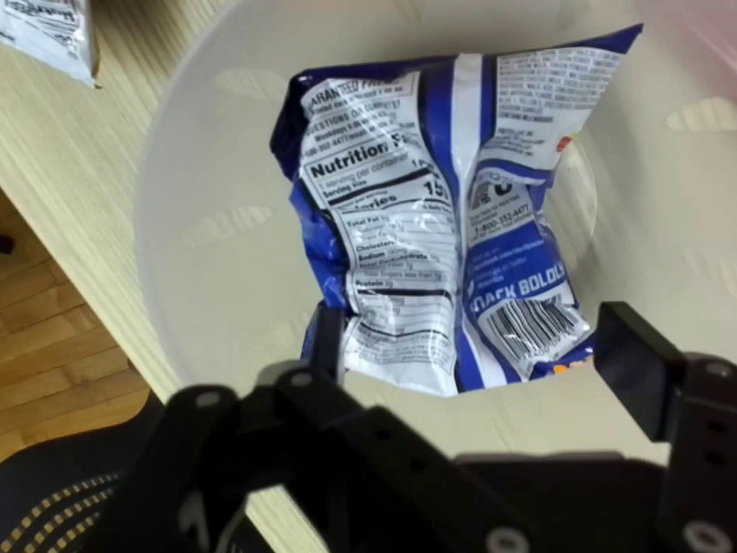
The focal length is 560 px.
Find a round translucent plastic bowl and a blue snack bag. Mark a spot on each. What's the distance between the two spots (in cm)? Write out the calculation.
Round translucent plastic bowl: at (702, 204), depth ≈ 22.1 cm
Blue snack bag: at (418, 143), depth ≈ 17.2 cm
Difference in the image plane ≈ 11.7 cm
Depth difference = 22.1 − 17.2 = 4.9 cm
Total distance = √(difference in the image plane² + depth difference²) = √(11.7² + 4.9²) = 12.7 cm
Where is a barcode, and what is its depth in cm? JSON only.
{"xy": [531, 325], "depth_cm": 21.1}
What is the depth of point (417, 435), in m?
0.091
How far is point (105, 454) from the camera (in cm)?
58.4
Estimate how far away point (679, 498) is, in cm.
7.5
